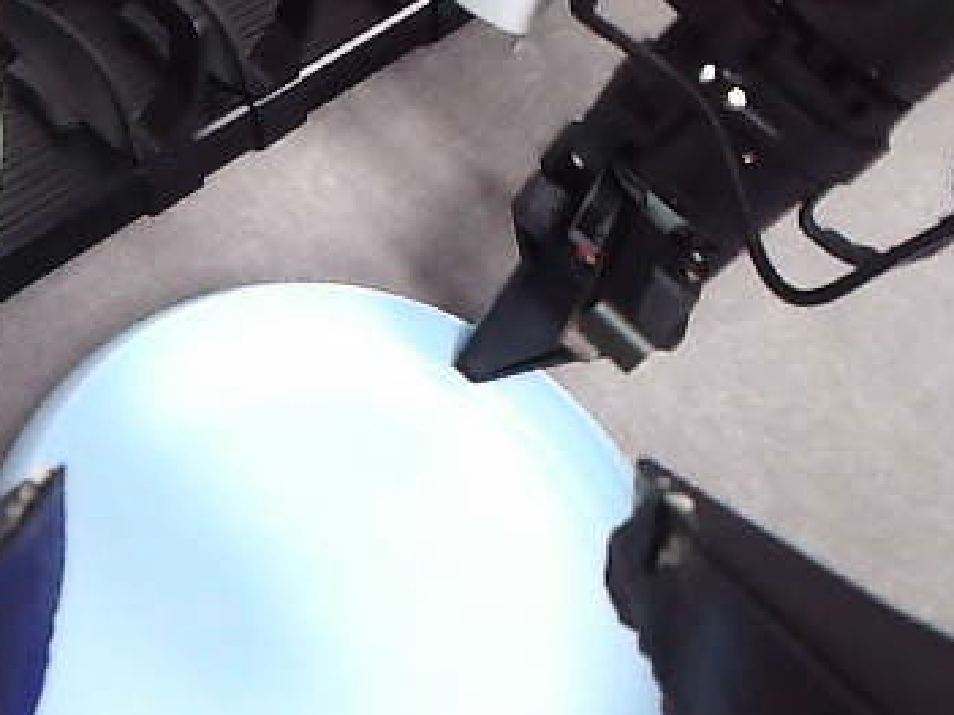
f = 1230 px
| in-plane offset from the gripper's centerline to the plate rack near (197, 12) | 4.9 cm to the left / 0.7 cm up |
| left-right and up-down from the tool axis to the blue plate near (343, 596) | 0.2 cm to the left / 15.2 cm down |
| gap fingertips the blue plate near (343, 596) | 24.6 cm |
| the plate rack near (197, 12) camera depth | 39.3 cm |
